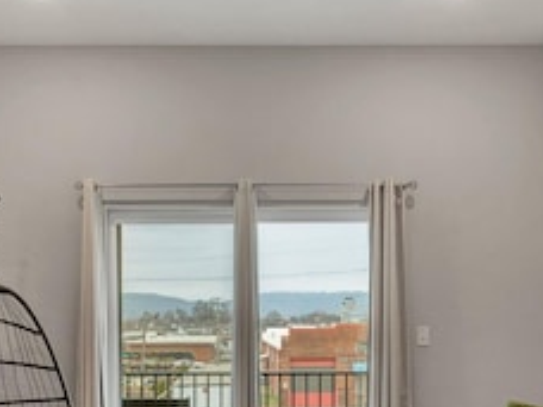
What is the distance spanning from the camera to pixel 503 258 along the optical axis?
4771mm

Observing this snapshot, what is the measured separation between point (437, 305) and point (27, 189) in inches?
104

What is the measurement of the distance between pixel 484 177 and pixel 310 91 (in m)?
1.20

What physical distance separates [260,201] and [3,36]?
5.94 feet

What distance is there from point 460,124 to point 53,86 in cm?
252

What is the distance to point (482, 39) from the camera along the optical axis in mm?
4817

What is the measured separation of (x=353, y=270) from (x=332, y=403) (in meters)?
0.87

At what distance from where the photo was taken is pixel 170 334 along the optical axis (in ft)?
15.5

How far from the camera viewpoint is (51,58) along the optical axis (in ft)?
15.7

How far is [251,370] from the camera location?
4497mm

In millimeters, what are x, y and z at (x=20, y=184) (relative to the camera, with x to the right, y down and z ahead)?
(-1558, -106, 4661)

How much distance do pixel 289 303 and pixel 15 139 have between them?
198 centimetres

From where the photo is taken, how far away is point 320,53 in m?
4.88

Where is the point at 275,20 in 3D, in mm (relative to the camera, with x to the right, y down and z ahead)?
(8, -1003, 4462)

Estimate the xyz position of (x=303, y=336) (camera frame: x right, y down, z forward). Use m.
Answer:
(0.20, 0.86, 4.76)

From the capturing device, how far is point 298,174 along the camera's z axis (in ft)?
15.7

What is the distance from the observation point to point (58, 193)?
4.66 m

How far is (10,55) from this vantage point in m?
4.76
